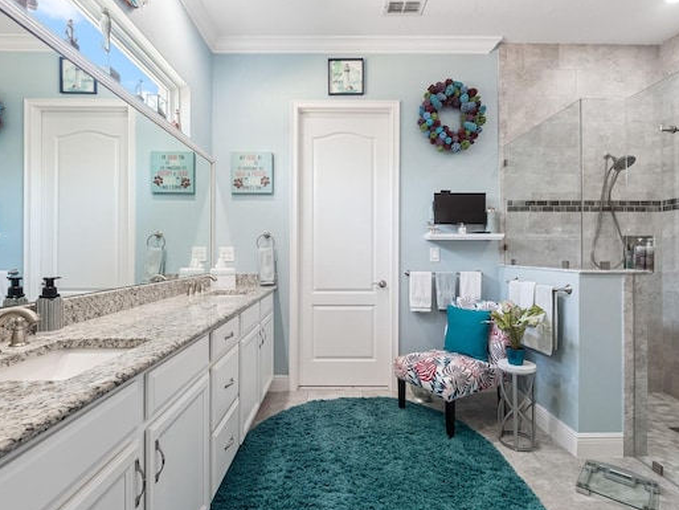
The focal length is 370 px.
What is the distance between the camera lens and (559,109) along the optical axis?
3.10m

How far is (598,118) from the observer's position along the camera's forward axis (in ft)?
7.89

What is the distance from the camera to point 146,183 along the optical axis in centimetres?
206

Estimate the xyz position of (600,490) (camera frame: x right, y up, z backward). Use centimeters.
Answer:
(126, -113, -180)

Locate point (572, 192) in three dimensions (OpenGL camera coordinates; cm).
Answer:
(156, 42, -248)

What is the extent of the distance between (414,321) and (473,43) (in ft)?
7.69

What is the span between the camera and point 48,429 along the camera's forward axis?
70 centimetres

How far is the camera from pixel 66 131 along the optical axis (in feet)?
4.75

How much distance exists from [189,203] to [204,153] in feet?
1.68

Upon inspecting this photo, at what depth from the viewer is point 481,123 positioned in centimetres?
301

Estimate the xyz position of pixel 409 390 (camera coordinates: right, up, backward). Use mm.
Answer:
(582, -1114, -3093)

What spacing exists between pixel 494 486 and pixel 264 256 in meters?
2.16

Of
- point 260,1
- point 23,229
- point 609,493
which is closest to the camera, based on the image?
point 23,229

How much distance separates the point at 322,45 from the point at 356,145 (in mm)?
850

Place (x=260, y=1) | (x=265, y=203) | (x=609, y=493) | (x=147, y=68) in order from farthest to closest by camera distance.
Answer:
(x=265, y=203) → (x=260, y=1) → (x=147, y=68) → (x=609, y=493)

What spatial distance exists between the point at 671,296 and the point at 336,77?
2.86m

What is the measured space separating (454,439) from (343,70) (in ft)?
9.35

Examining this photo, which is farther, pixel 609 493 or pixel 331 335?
pixel 331 335

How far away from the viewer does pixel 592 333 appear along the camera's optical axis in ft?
6.85

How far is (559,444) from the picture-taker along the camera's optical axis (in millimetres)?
2227

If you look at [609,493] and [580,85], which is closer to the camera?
[609,493]

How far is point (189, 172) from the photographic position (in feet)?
8.60

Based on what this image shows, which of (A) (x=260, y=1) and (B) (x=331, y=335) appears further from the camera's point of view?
(B) (x=331, y=335)
